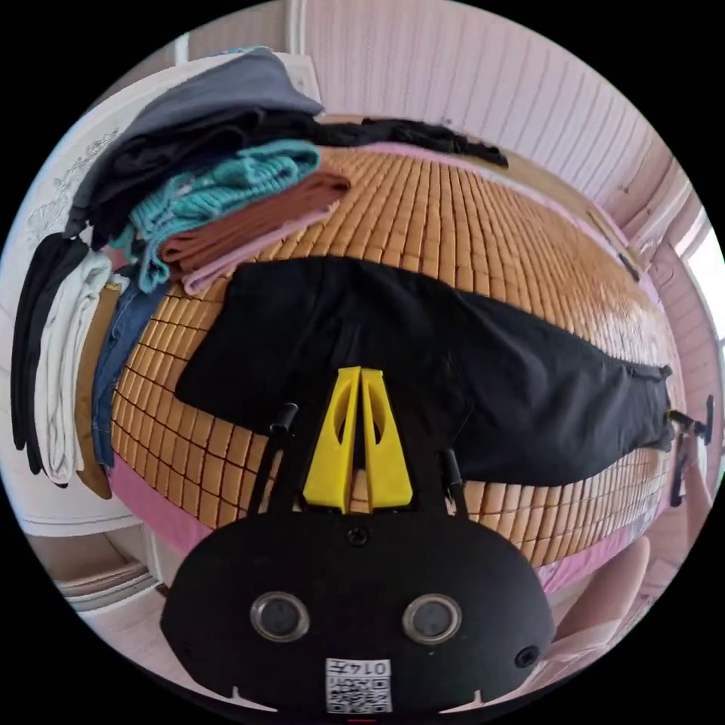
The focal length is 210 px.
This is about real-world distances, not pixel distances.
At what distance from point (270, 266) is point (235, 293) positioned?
2.40 inches

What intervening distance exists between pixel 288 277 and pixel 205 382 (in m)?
0.167

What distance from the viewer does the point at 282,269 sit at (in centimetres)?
25.5

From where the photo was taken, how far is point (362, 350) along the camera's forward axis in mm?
232

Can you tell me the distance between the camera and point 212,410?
198 mm

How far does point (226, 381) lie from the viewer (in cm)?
20.8

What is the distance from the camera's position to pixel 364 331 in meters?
0.239

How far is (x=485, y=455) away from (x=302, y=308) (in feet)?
0.865

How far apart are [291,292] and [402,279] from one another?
14.3cm

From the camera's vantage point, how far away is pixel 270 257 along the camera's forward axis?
11.05 inches

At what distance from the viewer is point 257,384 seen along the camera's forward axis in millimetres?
209

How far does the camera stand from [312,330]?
0.766 feet

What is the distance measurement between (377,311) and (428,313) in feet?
0.207

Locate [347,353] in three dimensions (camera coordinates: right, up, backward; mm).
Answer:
(-20, 17, -226)

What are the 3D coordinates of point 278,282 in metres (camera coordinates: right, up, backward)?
(-0.113, 0.111, -0.248)

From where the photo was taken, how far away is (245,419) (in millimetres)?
198

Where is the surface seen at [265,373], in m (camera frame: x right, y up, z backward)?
(-0.108, -0.005, -0.213)

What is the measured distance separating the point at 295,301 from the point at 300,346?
0.200ft
